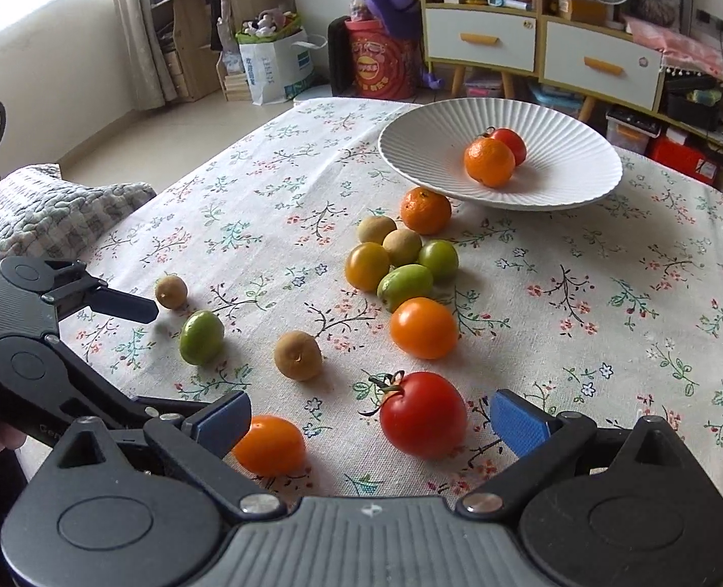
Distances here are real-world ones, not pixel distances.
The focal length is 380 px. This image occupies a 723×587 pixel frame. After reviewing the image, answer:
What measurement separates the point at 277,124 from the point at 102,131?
2060 millimetres

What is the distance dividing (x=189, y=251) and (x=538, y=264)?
281mm

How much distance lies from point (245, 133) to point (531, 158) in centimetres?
129.5

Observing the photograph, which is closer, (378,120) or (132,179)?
(378,120)

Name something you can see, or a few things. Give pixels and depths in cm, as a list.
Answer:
- white ribbed plate (567, 163): 28.8 cm
- orange tomato (269, 442): 15.7 cm
- red tomato (421, 415): 15.1 cm

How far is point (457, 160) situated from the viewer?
0.325 metres

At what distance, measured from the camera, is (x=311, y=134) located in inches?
16.96

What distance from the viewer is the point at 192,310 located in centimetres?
25.7

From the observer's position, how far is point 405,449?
0.156m

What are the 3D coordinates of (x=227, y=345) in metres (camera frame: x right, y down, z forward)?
(-0.086, 0.033, 0.231)

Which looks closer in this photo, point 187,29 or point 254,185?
point 254,185

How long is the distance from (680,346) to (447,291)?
0.167 m

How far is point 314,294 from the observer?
0.252 meters

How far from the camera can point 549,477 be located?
0.201 feet

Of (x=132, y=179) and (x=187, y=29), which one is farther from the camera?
(x=187, y=29)

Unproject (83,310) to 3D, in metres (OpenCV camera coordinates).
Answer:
(-0.251, 0.013, 0.273)

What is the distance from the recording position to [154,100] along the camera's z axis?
5.838 feet

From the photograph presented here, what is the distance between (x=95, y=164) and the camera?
1.536 metres
